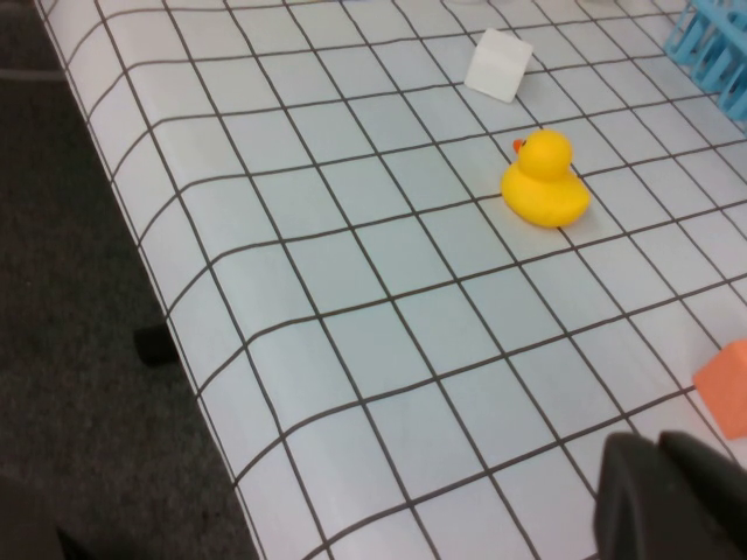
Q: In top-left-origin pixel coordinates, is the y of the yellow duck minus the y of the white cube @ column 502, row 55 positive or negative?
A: Positive
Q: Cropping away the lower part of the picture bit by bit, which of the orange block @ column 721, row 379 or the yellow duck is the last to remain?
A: The yellow duck
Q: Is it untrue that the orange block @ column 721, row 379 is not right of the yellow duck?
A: Yes
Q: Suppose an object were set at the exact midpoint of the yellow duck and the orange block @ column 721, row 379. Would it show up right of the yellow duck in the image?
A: Yes
